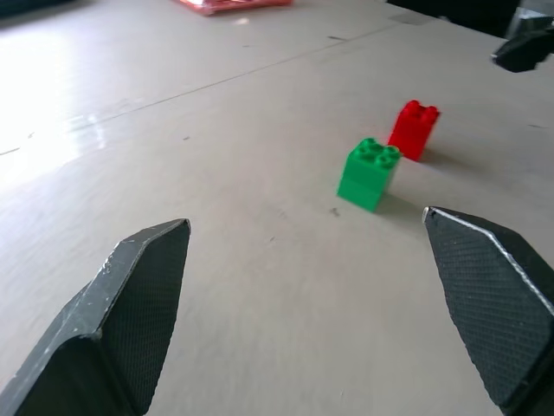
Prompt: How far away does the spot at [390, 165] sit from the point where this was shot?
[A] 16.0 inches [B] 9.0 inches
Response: B

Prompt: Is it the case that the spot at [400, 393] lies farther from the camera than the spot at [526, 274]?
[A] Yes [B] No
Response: A

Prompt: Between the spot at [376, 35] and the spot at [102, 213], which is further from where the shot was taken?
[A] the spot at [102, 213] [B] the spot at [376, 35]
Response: B

